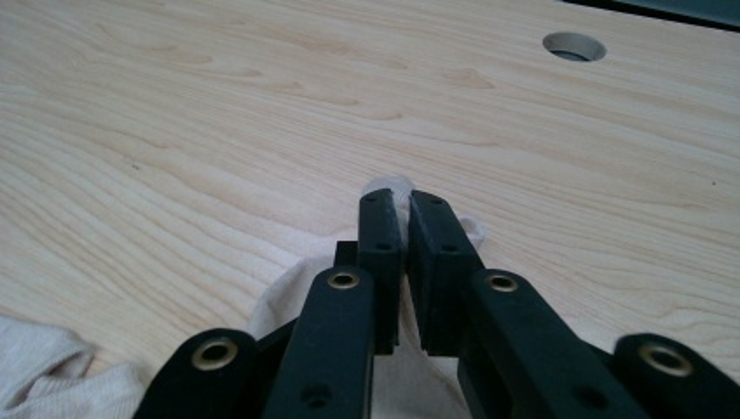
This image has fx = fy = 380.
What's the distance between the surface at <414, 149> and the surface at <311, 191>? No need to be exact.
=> 7 cm
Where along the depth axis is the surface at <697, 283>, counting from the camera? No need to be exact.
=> 18 cm
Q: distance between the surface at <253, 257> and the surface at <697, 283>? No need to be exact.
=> 21 cm
